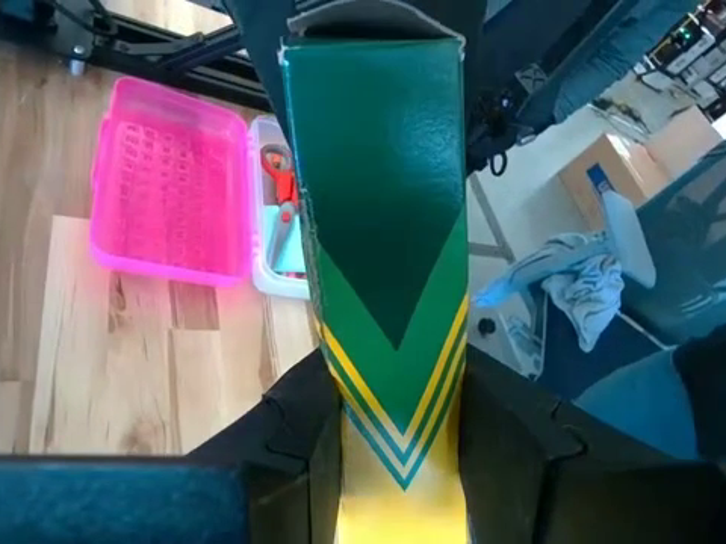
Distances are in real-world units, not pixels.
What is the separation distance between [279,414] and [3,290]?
15.13 inches

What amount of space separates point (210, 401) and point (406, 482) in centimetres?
33.8

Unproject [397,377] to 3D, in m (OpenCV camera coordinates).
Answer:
(0.006, 0.018, 0.082)

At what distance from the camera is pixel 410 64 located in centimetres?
6.9

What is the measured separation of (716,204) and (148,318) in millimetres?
1378

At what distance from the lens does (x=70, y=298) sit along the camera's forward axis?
378mm

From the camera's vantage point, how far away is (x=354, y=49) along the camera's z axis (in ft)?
0.23

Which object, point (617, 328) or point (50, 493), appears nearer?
point (50, 493)

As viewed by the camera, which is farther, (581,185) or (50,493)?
(581,185)

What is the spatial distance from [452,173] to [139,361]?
37.0 centimetres

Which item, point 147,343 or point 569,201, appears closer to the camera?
point 147,343

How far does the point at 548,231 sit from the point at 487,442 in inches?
107.66

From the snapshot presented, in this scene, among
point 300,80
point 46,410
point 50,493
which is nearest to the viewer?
point 50,493

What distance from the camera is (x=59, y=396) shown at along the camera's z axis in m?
0.34

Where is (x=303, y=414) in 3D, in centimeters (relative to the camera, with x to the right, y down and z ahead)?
(-0.8, 2.0, 6.9)

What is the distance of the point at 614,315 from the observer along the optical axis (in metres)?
1.32

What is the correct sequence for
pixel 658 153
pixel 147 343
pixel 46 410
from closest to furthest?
pixel 46 410 → pixel 147 343 → pixel 658 153

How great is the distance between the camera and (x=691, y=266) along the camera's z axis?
49.55 inches

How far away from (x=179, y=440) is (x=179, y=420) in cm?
1.5

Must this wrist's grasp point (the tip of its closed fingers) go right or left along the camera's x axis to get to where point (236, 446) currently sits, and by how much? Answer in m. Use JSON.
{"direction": "left", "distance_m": 0.025}

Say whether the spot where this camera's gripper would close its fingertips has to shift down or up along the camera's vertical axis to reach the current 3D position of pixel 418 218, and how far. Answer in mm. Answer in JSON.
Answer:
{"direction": "up", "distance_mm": 28}

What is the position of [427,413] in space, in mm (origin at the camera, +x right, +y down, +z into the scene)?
(11, 24, 84)

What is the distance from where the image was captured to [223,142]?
1.805 feet

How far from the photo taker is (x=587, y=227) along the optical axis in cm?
290.1

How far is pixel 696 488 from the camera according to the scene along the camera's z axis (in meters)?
0.04

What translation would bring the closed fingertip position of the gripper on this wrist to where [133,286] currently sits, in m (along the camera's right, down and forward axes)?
(-0.203, -0.008, 0.301)

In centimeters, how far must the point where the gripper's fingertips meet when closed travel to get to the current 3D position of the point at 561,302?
126.5
